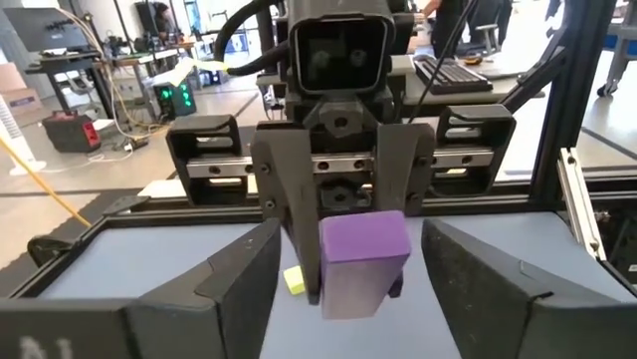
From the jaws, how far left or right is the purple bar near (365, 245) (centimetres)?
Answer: 0.3 cm right
